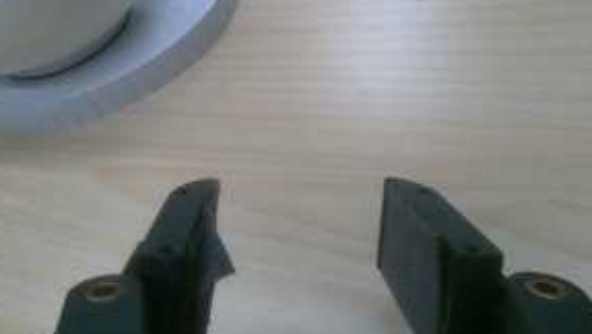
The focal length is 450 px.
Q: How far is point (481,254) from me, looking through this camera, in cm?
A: Estimated at 7.2 cm.
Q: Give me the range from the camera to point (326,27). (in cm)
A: Looks like 21.4 cm.
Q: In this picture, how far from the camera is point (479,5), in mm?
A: Close to 203 mm.
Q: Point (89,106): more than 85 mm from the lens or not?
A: Yes.
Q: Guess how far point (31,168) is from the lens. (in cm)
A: 19.1 cm from the camera.
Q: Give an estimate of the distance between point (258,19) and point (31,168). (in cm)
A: My estimate is 13.0 cm.
